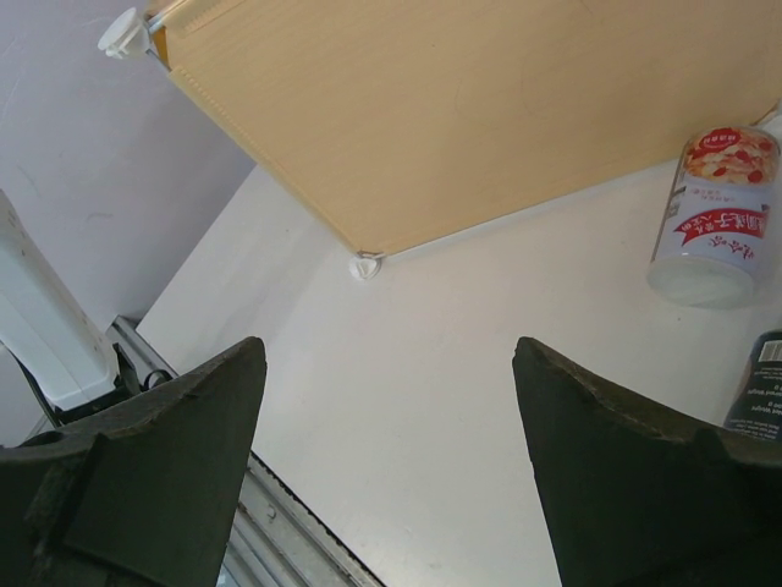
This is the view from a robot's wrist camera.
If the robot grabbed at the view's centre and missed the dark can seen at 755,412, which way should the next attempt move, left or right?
Right
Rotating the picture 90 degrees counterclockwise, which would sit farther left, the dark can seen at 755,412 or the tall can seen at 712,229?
The tall can
